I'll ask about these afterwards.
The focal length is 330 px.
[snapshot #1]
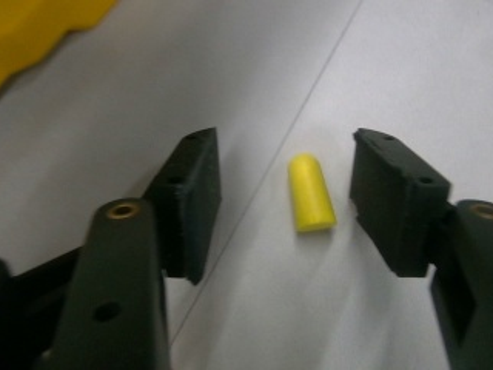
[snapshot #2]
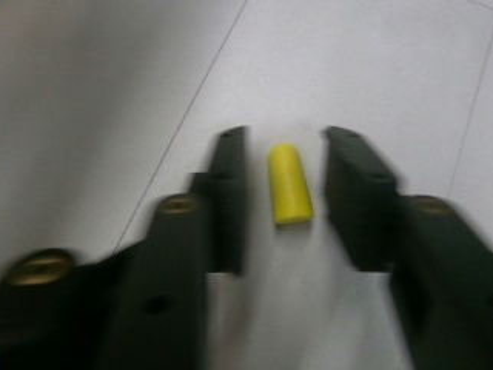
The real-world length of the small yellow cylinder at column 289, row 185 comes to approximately 2.5 centimeters.
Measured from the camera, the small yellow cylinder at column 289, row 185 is 9.7 centimeters away.
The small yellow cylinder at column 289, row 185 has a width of 1.0 centimeters.
